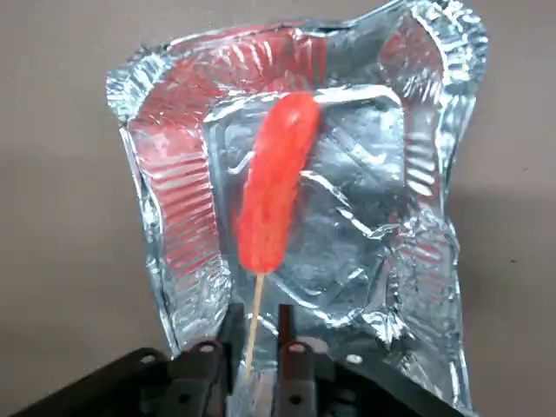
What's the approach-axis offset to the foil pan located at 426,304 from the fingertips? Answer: 10 mm.
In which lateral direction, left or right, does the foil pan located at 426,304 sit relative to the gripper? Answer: Right.
